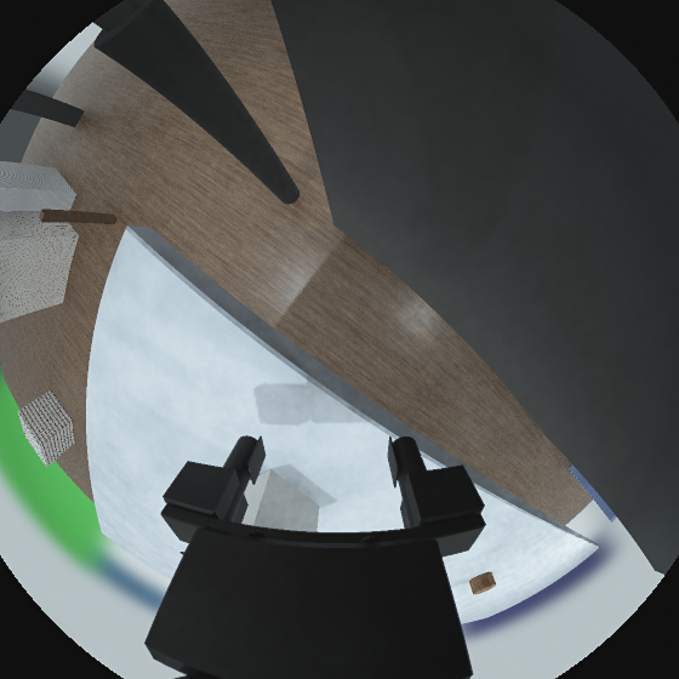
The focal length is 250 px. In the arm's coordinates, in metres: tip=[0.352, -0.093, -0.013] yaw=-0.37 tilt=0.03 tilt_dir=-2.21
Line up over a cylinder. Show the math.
Cylinder: pixel (480, 581)
Where the gripper would land: (327, 421)
Error right in the picture ≈ 0.237 m
Error up in the picture ≈ -0.377 m
Picture right, in the arm's axes = (cos(yaw), sin(yaw)) = (cos(-0.37), sin(-0.37)) = (0.932, -0.362)
Picture up, in the arm's axes = (-sin(yaw), cos(yaw)) = (0.362, 0.932)
Move = error right · picture right + error up · picture up = 0.237 · (0.932, -0.362) + (-0.377) · (0.362, 0.932) = (0.084, -0.437) m
Goal = tip + move = (0.352, -0.093) + (0.084, -0.437) = (0.436, -0.530) m
Distance to move = √(0.084² + (-0.437)²) = 0.445 m
Lined up to begin with (within 0.02 m)? 0.445 ≥ 0.02, so no
